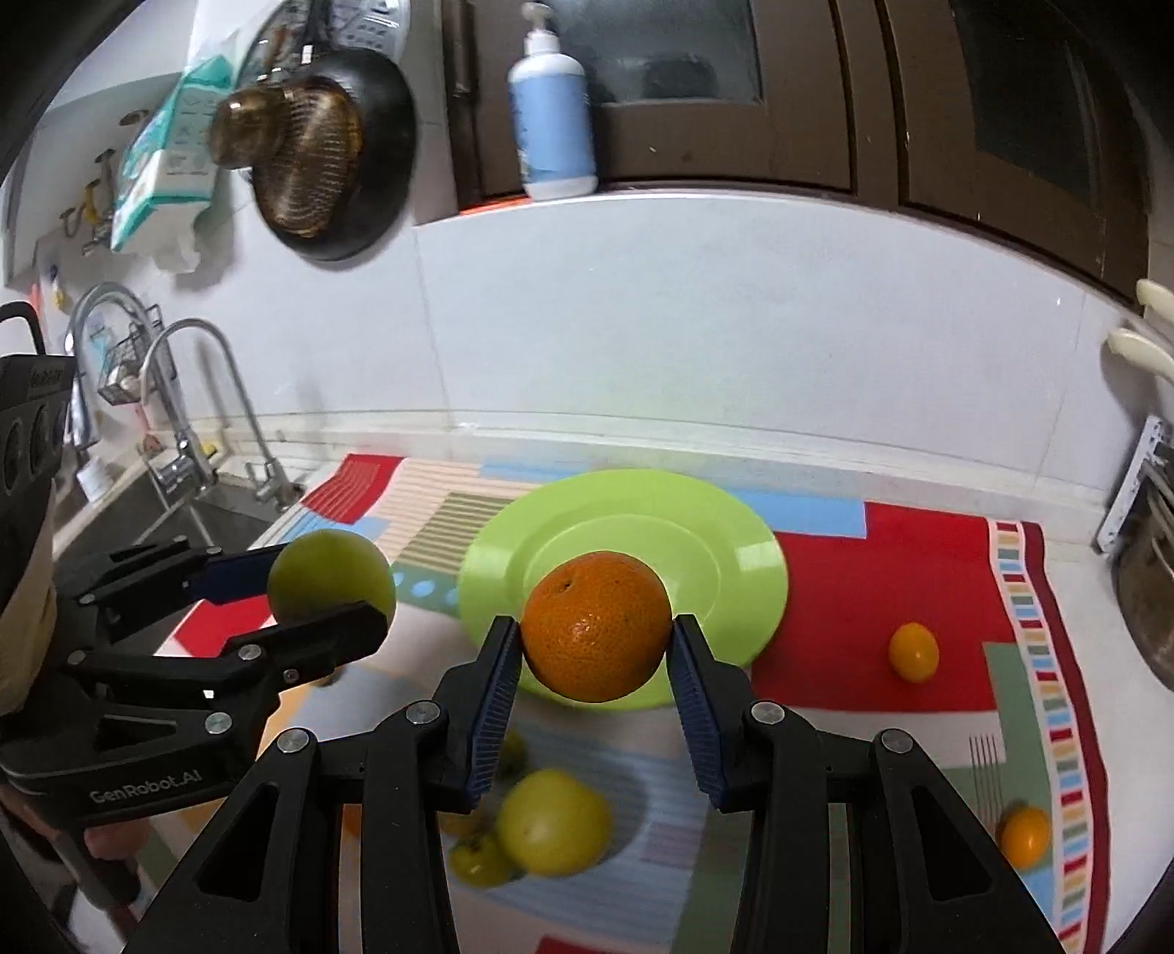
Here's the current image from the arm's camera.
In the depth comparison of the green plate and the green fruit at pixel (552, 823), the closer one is the green fruit.
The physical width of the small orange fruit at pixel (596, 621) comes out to 0.04 m.
